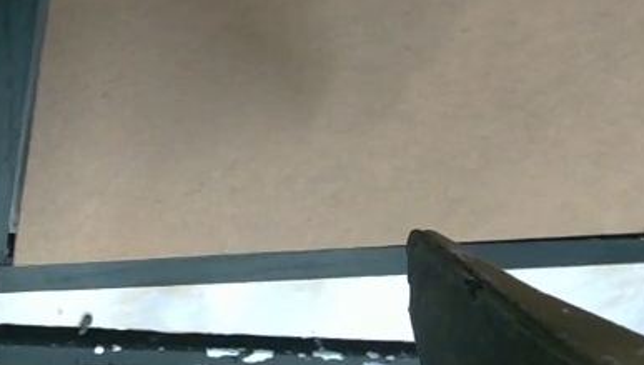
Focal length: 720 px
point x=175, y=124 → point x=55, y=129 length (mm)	28
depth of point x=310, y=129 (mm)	183
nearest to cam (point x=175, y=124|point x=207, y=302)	point x=175, y=124
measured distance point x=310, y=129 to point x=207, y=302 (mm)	82
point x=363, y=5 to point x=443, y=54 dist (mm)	29
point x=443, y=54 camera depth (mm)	180
